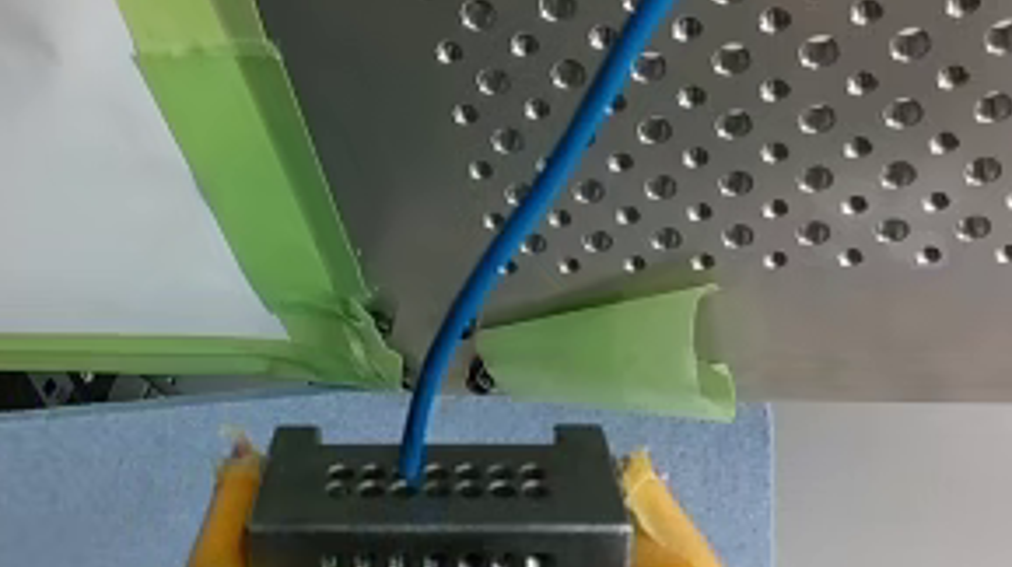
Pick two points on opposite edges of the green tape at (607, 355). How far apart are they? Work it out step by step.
Actual size ≈ 7.0 cm
Opposite edges: (503, 390), (696, 356)
Size in the image = √((696 − 503)² + (390 − 356)²) = 196 px
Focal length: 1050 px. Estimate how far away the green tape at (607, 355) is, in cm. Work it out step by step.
Distance from the camera = focal length × actual size ÷ size in the image = 1050 × 7.0 ÷ 196 = 37.5 cm
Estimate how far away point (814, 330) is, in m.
0.333
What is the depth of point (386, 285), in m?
0.359
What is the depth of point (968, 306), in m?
0.311
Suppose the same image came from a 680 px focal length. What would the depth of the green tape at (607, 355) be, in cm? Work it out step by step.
Distance from the camera = focal length × actual size ÷ size in the image = 680 × 7.0 ÷ 196 = 24.3 cm
